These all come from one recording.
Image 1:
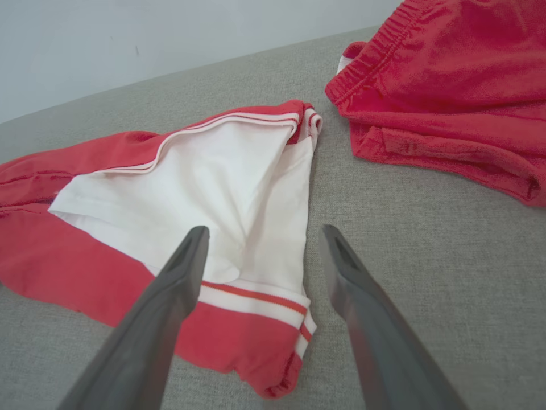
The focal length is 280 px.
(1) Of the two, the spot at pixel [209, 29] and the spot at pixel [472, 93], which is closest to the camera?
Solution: It's the spot at pixel [472, 93].
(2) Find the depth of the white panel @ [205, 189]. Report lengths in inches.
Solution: Depth: 7.0 inches.
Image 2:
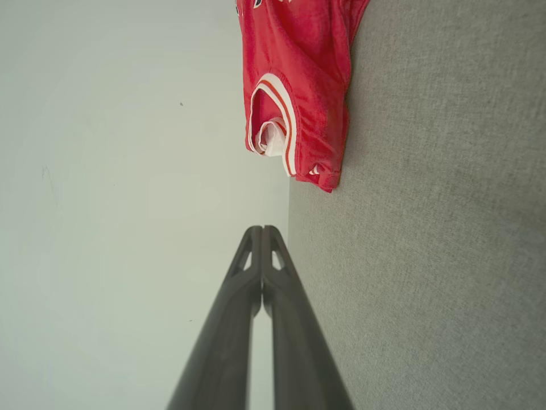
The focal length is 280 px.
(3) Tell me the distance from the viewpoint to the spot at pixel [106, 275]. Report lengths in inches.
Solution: Somewhere near 26.3 inches.
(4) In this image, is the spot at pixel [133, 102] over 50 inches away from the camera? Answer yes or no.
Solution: no
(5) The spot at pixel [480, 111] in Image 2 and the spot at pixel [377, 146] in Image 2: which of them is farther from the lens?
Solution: It's the spot at pixel [377, 146] in Image 2.
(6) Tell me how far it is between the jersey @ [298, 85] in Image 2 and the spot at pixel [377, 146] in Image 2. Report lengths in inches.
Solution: ~2.9 inches
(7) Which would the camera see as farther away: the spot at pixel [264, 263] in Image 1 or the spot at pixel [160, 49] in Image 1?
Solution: My answer is the spot at pixel [160, 49] in Image 1.
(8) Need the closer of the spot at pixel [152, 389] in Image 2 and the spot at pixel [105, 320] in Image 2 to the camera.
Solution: That would be the spot at pixel [105, 320] in Image 2.
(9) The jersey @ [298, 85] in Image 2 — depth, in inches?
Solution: I'd say 8.4 inches.
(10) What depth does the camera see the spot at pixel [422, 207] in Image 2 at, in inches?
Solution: The camera is 6.0 inches from the spot at pixel [422, 207] in Image 2.
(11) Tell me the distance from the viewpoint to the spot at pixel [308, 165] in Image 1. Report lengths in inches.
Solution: 7.0 inches.
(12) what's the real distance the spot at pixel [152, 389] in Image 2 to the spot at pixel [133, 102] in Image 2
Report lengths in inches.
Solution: Just about 32.6 inches.
